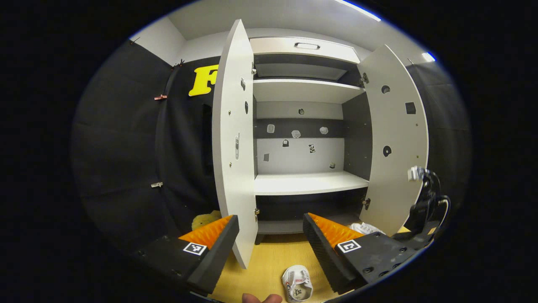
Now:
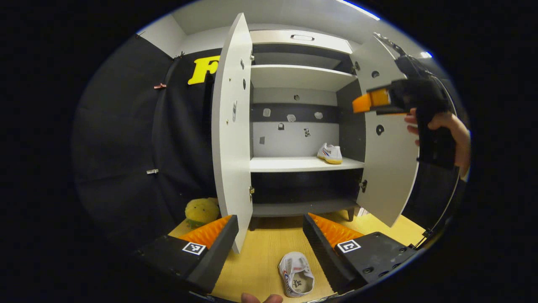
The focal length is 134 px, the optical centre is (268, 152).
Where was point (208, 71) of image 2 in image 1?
[209, 82]
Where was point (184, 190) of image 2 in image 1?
[189, 203]
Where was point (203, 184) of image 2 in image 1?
[207, 197]
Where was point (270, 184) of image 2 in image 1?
[275, 202]
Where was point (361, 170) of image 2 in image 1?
[365, 189]
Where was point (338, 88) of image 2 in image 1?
[345, 100]
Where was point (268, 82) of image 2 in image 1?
[272, 95]
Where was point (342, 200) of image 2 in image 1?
[345, 216]
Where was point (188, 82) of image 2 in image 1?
[189, 94]
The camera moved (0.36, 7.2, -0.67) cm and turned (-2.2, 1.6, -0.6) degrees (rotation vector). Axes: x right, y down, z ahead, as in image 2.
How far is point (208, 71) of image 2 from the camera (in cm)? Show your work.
Match in image 1: (209, 82)
Lens distortion: too large to triangulate
Estimated depth ~ 77.2 cm
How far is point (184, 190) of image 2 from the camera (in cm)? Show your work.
Match in image 1: (189, 203)
Lens distortion: too large to triangulate
Estimated depth ~ 80.9 cm
